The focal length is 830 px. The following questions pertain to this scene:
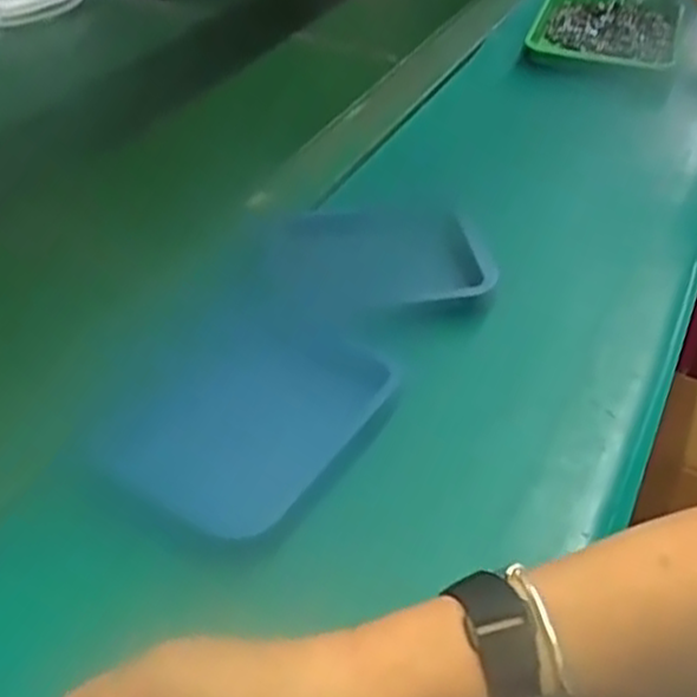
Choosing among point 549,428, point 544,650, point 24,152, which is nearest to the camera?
point 544,650

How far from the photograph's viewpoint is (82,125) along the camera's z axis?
102.4 cm

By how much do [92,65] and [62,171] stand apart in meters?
0.133

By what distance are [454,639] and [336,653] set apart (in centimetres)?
4.4

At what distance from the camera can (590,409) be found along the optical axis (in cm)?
50.9

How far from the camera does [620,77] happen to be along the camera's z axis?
2.668 ft

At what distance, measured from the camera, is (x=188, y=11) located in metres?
1.028

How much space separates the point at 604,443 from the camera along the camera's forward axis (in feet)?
1.610

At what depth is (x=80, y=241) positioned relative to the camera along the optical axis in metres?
1.082

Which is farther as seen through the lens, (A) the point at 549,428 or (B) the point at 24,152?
(B) the point at 24,152

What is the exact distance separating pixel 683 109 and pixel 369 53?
353 mm

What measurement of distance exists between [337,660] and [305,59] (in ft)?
2.579

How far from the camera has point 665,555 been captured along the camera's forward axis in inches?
13.06

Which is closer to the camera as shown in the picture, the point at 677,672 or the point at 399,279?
the point at 677,672

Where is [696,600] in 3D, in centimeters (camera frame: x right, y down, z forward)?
(14.1, 10.2, 33.1)

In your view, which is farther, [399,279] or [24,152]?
[24,152]

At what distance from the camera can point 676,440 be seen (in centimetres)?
116.1

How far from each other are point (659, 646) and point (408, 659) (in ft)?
0.341

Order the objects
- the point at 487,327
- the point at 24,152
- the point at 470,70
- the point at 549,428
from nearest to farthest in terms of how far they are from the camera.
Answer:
the point at 549,428
the point at 487,327
the point at 470,70
the point at 24,152

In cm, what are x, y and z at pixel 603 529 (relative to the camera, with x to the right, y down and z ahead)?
(14.0, 9.9, 45.3)

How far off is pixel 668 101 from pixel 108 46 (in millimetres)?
646

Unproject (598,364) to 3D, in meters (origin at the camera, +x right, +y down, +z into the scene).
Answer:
(0.170, 0.011, 0.554)

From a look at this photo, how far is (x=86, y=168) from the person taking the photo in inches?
41.24
